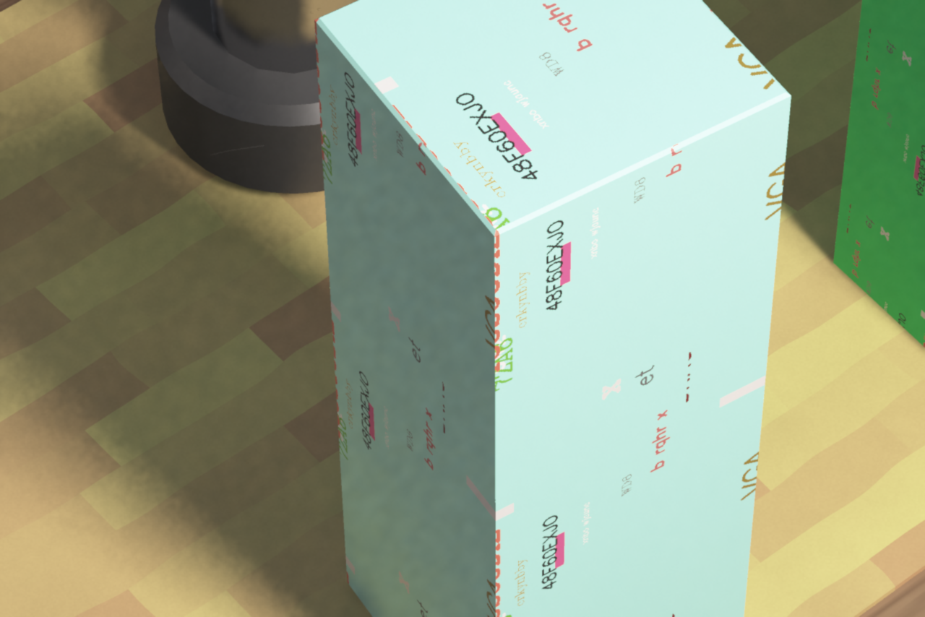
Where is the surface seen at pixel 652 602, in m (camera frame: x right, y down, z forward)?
(0.045, 0.069, 0.833)

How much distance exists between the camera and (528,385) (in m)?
0.740

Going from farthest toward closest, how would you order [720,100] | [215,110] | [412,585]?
[215,110] > [412,585] > [720,100]

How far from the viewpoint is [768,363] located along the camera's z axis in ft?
3.068

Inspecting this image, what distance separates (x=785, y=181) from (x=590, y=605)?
198 millimetres

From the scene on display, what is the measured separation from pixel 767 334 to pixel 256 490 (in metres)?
0.182

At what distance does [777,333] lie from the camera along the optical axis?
0.942 metres

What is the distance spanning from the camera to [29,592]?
890 millimetres

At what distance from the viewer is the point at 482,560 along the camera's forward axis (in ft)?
2.588

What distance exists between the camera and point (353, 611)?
88.5 cm

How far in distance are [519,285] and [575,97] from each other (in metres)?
0.040

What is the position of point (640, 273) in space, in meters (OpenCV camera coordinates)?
(0.037, -0.007, 0.735)

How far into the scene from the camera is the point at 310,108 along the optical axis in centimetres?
94.9

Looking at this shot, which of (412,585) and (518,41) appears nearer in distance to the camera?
(518,41)

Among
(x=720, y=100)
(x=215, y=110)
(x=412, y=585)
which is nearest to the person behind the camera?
(x=720, y=100)

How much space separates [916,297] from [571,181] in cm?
24.4

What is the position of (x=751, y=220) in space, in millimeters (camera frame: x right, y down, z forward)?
(61, -18, 744)

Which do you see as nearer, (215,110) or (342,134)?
(342,134)

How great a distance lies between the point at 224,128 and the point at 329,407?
0.085m

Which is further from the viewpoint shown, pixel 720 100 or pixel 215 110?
pixel 215 110

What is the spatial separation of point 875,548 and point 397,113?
0.236 metres

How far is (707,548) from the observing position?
2.722 feet

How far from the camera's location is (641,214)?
0.720m
